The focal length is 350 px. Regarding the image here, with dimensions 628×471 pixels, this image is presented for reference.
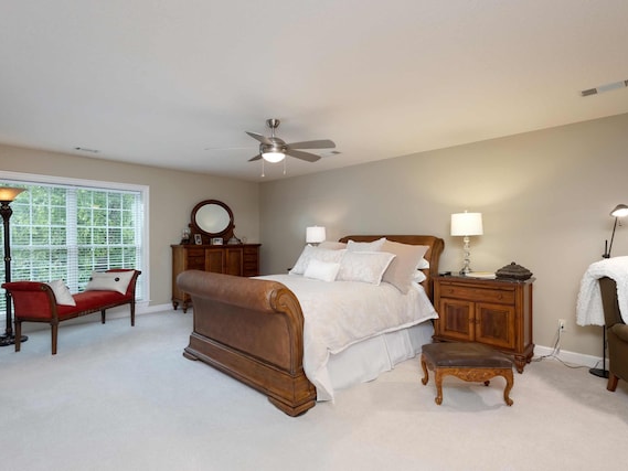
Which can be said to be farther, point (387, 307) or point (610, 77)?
point (387, 307)

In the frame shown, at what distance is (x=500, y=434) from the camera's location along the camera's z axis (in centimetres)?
223

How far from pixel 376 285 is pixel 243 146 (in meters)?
2.39

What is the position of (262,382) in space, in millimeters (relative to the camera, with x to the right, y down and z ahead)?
(-410, 1161, 2781)

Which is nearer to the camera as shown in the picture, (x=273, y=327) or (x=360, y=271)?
(x=273, y=327)

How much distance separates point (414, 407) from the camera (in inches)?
102

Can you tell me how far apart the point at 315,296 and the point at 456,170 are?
2629mm

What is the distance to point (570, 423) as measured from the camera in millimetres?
2356

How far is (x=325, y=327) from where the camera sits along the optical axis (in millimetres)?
2781

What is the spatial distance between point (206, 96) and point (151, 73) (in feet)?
1.60

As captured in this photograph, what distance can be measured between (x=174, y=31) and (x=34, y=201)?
4.11m

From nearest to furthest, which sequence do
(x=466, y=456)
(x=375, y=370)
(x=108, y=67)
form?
(x=466, y=456) → (x=108, y=67) → (x=375, y=370)

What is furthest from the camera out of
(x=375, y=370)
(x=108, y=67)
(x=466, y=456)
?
(x=375, y=370)

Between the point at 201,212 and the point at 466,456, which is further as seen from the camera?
the point at 201,212

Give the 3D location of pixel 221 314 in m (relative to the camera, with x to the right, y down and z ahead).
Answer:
(-0.87, 0.75, 3.32)

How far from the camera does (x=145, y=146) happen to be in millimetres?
4451

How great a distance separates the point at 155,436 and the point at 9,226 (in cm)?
377

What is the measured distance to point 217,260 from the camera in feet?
19.7

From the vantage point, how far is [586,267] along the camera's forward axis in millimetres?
3475

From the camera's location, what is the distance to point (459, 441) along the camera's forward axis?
2.15m

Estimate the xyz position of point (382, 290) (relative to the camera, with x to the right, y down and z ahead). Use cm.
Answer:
(68, 55, 350)

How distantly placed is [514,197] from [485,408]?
94.1 inches

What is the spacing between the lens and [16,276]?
183 inches
